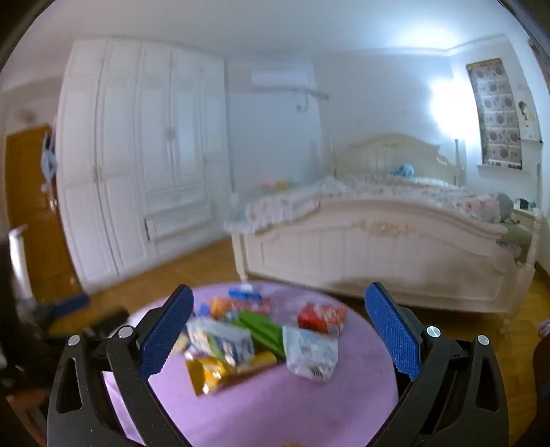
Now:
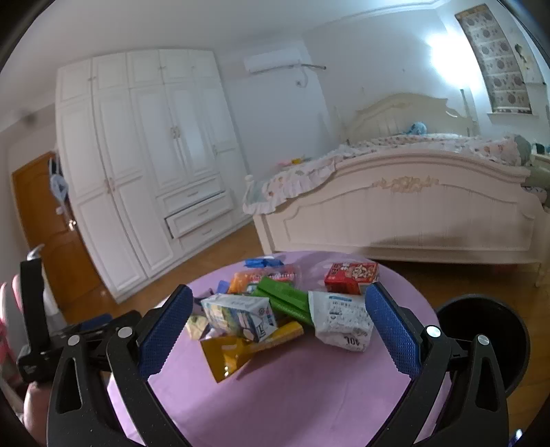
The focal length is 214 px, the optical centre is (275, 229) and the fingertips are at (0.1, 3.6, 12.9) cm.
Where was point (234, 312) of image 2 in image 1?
[219, 340]
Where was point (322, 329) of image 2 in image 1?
[292, 362]
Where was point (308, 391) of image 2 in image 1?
[279, 411]
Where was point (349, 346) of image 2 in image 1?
[314, 378]
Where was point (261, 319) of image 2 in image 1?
[242, 348]
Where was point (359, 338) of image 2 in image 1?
[323, 372]
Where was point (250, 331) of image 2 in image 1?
[232, 357]
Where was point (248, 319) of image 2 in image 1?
[231, 348]
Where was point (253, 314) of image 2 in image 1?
[237, 344]
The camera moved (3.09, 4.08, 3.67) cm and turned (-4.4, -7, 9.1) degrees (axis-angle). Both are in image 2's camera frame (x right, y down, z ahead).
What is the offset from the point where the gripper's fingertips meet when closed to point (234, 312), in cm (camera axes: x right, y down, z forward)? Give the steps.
In image 1: (219, 340)
Lens distortion: significant, but it mostly cancels in the depth
Corrected for the turn = (219, 340) rotated by (4.4, 7, -9.1) degrees = (263, 323)
Parallax in x = 263 - 234 = 29 px
Pixels from centre = 263 - 275 = -12 px
Depth = (focal length * move right - pixels from centre * move ahead) / parallax = (214 * 3.09 - (-12) * 3.67) / 29 = (661.26 - (-44.04)) / 29 = 705.3 / 29 = 24.3 cm
Right of the camera ≈ -5.0 cm
Down from the camera ≈ 10.2 cm
From the fingertips = (right, down, depth) - fingertips = (-5.0, 10.2, 24.3) - (0.1, 3.6, 12.9) = (-5.1, 6.6, 11.4) cm
Between the fingers? no
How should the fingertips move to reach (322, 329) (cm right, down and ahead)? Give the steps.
In image 1: (292, 362)
Lens distortion: too large to triangulate
Depth by eye ≈ 23.9 cm
Right of the camera ≈ 5.7 cm
Down from the camera ≈ 12.4 cm
From the fingertips = (right, down, depth) - fingertips = (5.7, 12.4, 23.9) - (0.1, 3.6, 12.9) = (5.6, 8.8, 11.0) cm
Between the fingers? no
